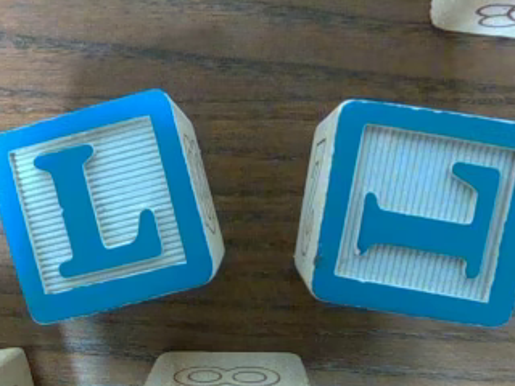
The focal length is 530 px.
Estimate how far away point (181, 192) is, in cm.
7.7
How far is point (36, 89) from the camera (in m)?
0.107
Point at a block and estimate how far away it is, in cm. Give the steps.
Location: (95, 172)
Endpoints: (79, 111), (133, 302)
Span in the image = √((133 − 79)² + (302 − 111)²) = 198 px
Physical span ≈ 2.9 cm
Distance = focal length × physical span / span in the image = 530 × 2.9 / 198 = 7.8 cm
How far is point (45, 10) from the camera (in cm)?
10.6
